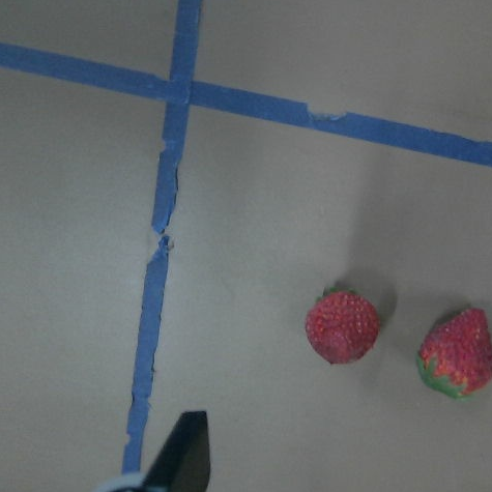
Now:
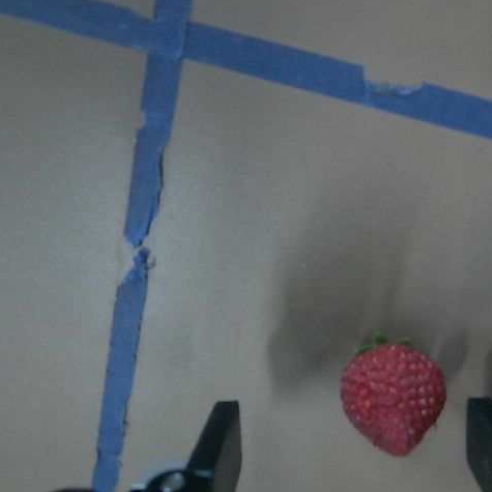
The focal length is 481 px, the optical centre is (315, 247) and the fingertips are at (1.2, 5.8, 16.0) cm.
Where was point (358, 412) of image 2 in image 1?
[315, 334]
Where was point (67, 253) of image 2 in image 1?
[111, 241]
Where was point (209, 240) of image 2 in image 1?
[211, 227]
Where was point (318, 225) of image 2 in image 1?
[285, 211]
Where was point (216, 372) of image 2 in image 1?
[219, 325]
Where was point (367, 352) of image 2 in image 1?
[323, 297]
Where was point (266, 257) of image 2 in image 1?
[251, 236]
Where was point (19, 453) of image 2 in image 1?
[72, 400]
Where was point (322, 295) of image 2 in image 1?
[291, 261]
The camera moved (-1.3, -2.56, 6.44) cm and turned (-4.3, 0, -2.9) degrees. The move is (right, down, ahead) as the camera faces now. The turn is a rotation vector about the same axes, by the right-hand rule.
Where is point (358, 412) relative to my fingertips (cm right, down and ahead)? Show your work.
Same point in image 1: (315, 334)
Lens distortion: small
Corrected for the turn = (315, 334) rotated by (4.3, 0, 2.9) degrees = (312, 297)
Shift in y = 297 - 412 = -115 px
Pixels from centre = 297 - 247 = 50 px
Depth = (focal length × move down - pixels from centre × move ahead) / shift = (481 × (-2.56) - 50 × 6.44) / (-115) = (-1231.36 - 322) / (-115) = -1553.36 / (-115) = 13.5 cm
Right of the camera = (x - centre x) × depth / focal length = (358 - 315) × 13.5 / 481 = 1.2 cm
Down from the camera = (y - centre y) × depth / focal length = (412 - 247) × 13.5 / 481 = 4.6 cm
From the fingertips = (right, down, depth) - fingertips = (1.2, 4.6, 13.5) - (1.2, 5.8, 16.0) = (0.0, -1.2, -2.5) cm
Between the fingers? maybe
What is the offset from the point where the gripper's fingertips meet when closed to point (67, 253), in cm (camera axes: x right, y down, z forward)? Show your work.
Same point in image 1: (111, 241)
Lens distortion: small
Corrected for the turn = (111, 241) rotated by (4.3, 0, 2.9) degrees = (112, 194)
Shift in y = 194 - 253 = -59 px
Pixels from centre = 194 - 247 = -53 px
Depth = (focal length × move down - pixels from centre × move ahead) / shift = (481 × (-2.56) - (-53) × 6.44) / (-59) = (-1231.36 - (-341.32)) / (-59) = -890.04 / (-59) = 15.1 cm
Right of the camera = (x - centre x) × depth / focal length = (67 - 315) × 15.1 / 481 = -7.8 cm
Down from the camera = (y - centre y) × depth / focal length = (253 - 247) × 15.1 / 481 = 0.2 cm
From the fingertips = (right, down, depth) - fingertips = (-7.8, 0.2, 15.1) - (1.2, 5.8, 16.0) = (-9.0, -5.6, -0.9) cm
Between the fingers? no
